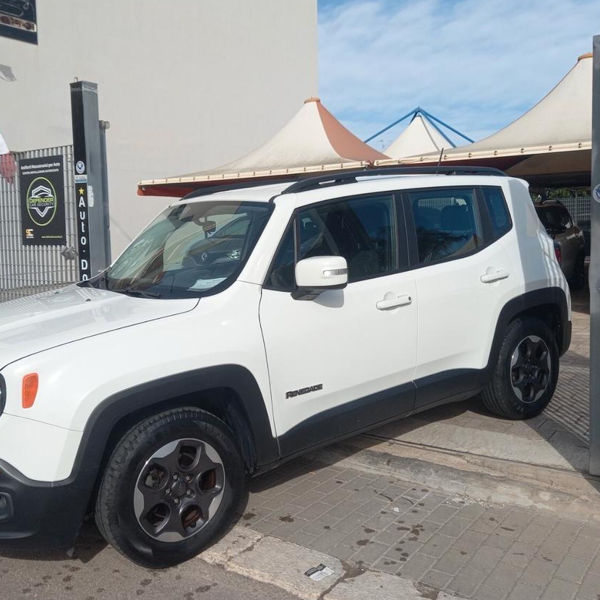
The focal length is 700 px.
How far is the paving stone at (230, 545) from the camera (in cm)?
364.1
